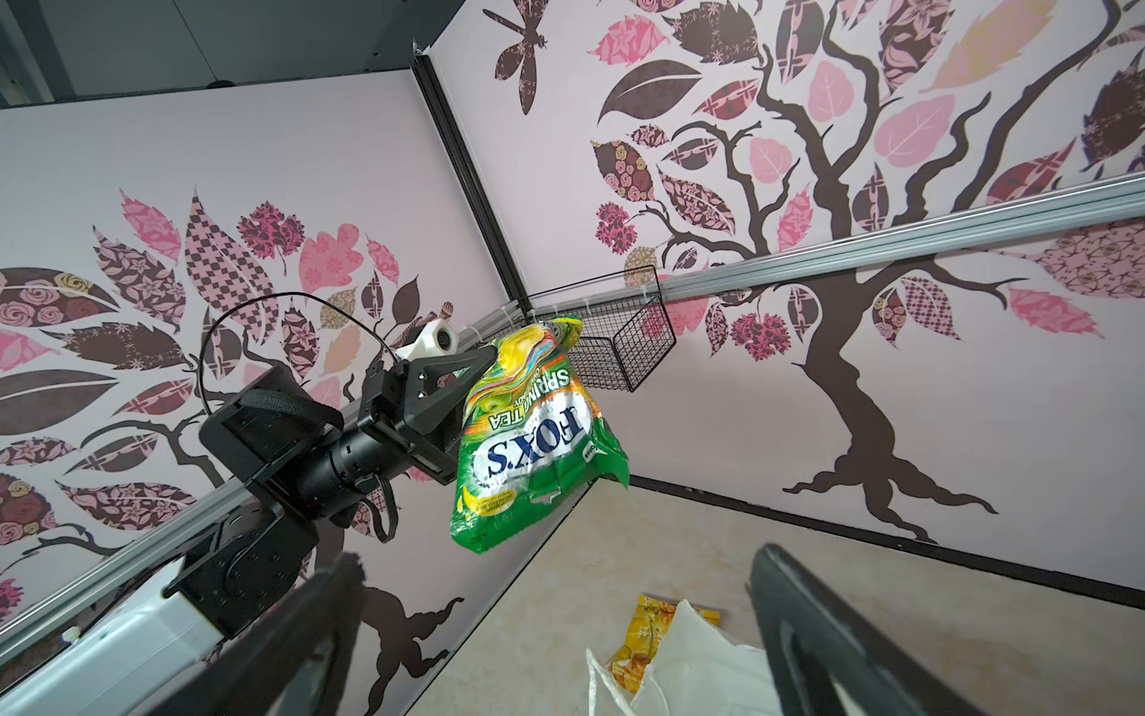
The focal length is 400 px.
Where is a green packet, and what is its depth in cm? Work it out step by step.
Pixel: (531, 394)
Opposite edges: (495, 363), (545, 515)
Size in pixels = √((545 - 495)² + (515 - 363)²) = 160 px
True size ≈ 9.4 cm
Depth = focal length × true size / size in pixels = 400 × 9.4 / 160 = 23.5 cm
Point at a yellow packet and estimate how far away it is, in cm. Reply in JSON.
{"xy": [653, 615], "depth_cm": 60.4}
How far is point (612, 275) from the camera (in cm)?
73.8
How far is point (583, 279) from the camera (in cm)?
79.3
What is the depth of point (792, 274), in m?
0.516
